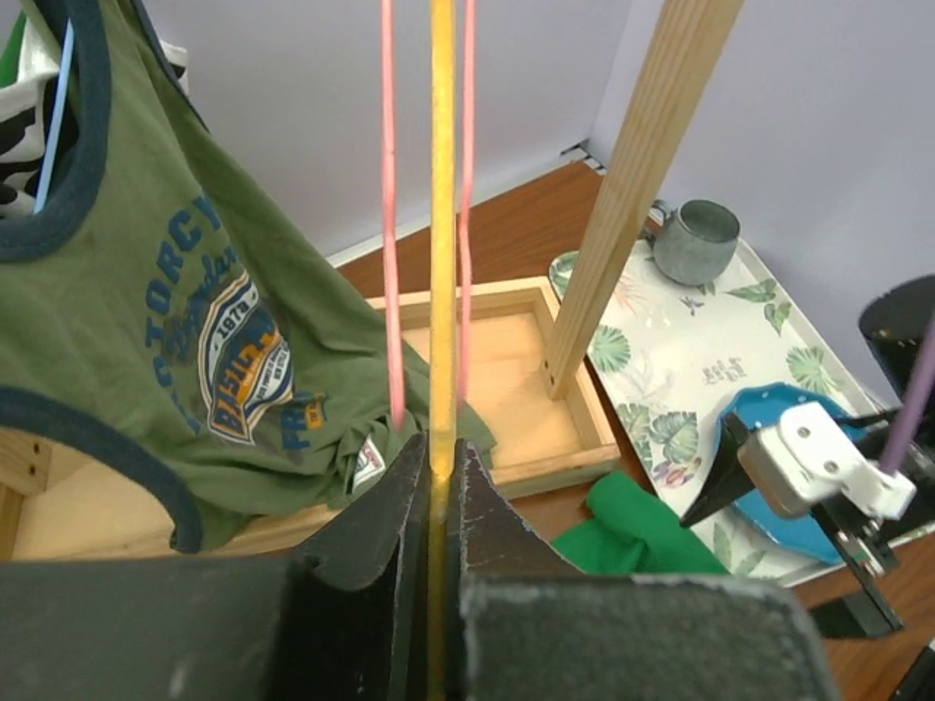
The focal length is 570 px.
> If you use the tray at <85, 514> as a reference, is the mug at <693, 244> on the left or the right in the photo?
Right.
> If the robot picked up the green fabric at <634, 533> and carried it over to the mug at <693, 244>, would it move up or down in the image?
Up.
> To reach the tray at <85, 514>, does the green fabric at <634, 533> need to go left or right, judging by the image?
Left.
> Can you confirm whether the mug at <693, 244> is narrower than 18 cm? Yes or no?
Yes.
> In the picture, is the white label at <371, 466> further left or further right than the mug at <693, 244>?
Left.
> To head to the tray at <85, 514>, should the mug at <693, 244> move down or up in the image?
Down.
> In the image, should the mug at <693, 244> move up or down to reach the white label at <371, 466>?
Down.
